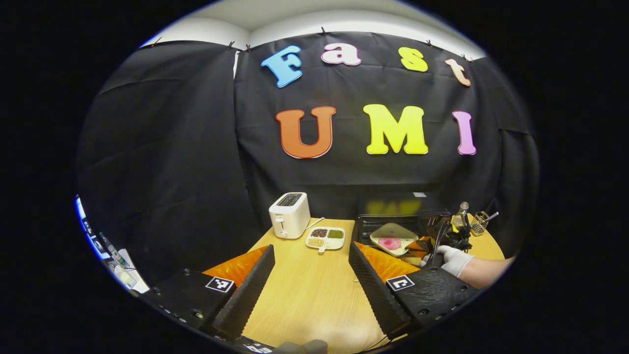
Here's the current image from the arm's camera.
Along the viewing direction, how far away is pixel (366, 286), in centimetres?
around 8.6 centimetres
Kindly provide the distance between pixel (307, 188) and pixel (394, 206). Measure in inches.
around 17.9 inches
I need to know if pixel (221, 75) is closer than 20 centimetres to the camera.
no
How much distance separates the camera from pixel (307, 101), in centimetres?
around 68.9 centimetres
